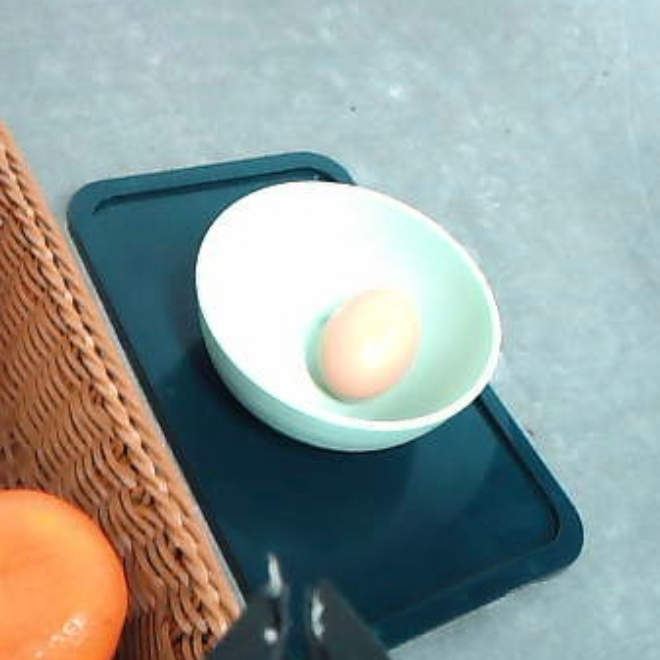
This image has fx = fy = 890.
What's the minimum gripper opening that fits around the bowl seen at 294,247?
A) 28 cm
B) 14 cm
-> B) 14 cm
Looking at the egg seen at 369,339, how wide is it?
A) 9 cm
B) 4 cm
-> B) 4 cm
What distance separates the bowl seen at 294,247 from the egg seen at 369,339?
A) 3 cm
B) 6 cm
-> B) 6 cm
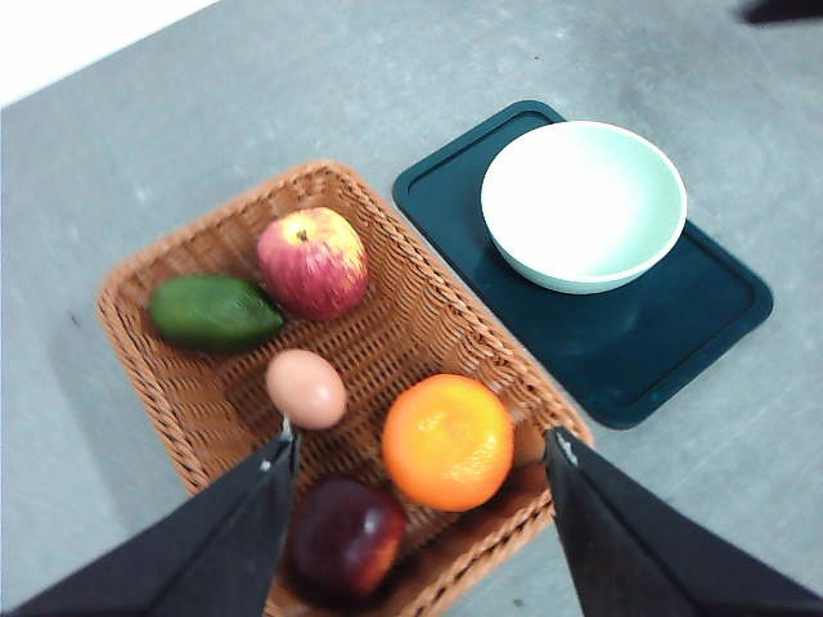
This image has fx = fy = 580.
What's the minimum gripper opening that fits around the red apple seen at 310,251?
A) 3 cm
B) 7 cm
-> B) 7 cm
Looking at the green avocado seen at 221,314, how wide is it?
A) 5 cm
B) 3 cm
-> A) 5 cm
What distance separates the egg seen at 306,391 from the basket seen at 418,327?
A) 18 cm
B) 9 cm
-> B) 9 cm
